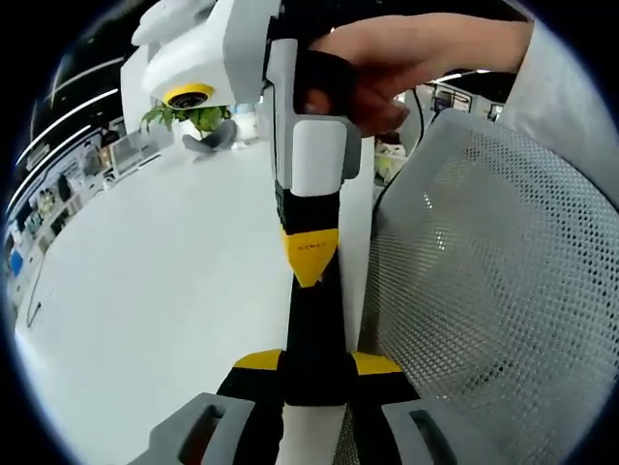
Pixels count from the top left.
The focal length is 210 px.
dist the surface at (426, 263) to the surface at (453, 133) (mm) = 125
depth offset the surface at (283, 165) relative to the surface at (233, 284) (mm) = -94
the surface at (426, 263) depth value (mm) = 138
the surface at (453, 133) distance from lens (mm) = 136
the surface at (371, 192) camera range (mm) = 279
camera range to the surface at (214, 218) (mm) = 239
